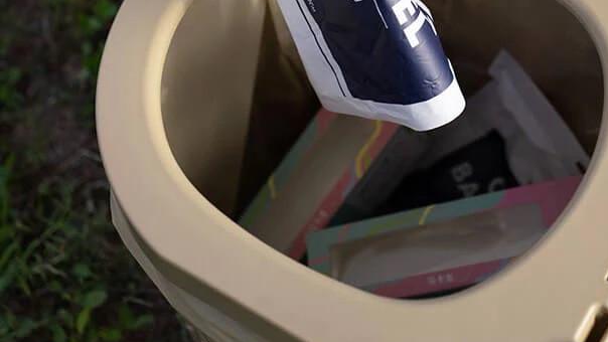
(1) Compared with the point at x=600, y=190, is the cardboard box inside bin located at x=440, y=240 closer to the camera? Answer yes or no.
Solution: no
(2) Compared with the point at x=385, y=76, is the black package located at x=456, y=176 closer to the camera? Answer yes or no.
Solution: no
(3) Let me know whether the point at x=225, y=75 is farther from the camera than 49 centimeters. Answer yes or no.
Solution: yes
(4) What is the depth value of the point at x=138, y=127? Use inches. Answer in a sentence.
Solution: Relative to the camera, the point at x=138, y=127 sits at a depth of 33.5 inches.
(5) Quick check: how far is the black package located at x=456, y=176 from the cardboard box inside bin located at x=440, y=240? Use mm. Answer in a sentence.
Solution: Measured in 3D, the distance from the black package located at x=456, y=176 to the cardboard box inside bin located at x=440, y=240 is 81 millimeters.
